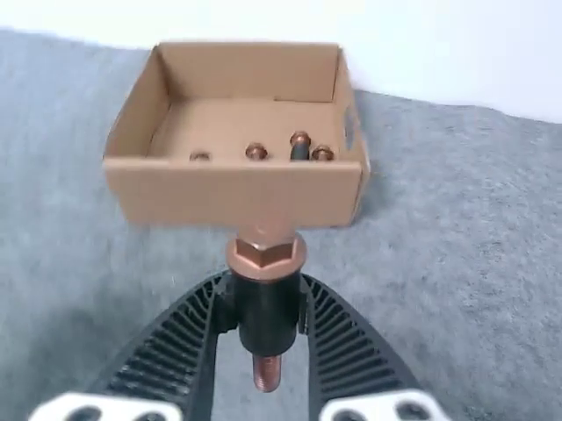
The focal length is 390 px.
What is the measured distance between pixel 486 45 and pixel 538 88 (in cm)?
7.9

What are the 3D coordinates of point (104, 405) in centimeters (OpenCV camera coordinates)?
(-3.3, 3.5, 7.2)

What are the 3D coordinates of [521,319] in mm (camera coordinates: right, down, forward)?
(165, 78, 284)

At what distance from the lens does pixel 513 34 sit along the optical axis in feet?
1.315

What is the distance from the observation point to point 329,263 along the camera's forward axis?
12.18 inches

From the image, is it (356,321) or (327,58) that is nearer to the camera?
(356,321)

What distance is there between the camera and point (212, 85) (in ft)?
1.445

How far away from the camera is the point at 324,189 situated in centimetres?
29.8

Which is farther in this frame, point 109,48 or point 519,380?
point 109,48

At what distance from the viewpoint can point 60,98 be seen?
1.441 ft

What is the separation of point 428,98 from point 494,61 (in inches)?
3.01

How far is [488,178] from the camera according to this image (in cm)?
38.1

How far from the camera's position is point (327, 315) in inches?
4.19

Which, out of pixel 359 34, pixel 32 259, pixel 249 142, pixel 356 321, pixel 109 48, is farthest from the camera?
pixel 109 48

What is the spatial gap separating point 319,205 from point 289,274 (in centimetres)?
20.5

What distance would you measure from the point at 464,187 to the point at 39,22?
0.576 meters

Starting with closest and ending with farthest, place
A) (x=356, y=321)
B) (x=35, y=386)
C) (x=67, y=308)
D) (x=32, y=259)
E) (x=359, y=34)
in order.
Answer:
(x=356, y=321), (x=35, y=386), (x=67, y=308), (x=32, y=259), (x=359, y=34)

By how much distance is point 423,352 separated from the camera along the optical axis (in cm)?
26.6

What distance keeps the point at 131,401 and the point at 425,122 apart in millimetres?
428

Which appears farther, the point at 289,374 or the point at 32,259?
the point at 32,259

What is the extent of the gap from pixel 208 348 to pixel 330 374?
3.0 cm

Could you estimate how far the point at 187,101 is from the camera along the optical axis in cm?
44.3

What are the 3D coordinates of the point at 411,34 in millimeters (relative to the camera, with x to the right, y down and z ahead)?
(130, -189, 425)
